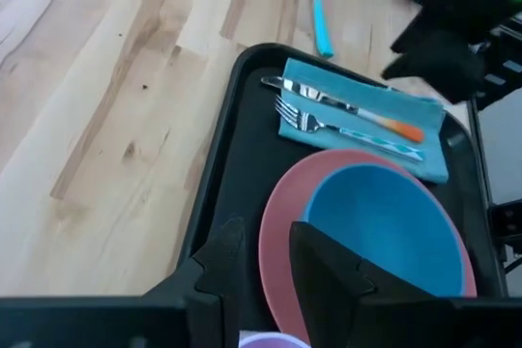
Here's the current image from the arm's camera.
<question>Please say whether the teal napkin seen at x=367, y=120 lies to the right of the robot's hand.</question>
<answer>Yes.</answer>
<question>lateral offset of the fork seen at x=300, y=115 from the end effector's fingertips. No need to be exact. Answer in a sentence.</question>
<answer>With respect to the gripper tips, the lateral displacement of the fork seen at x=300, y=115 is 6 cm right.</answer>
<question>Quick check: fingertips to the teal napkin seen at x=367, y=120, along the approach axis, how far? No need to be exact. Answer in a sentence.</question>
<answer>Only counting the approach direction, the teal napkin seen at x=367, y=120 is forward of the fingertip plane by 32 cm.</answer>
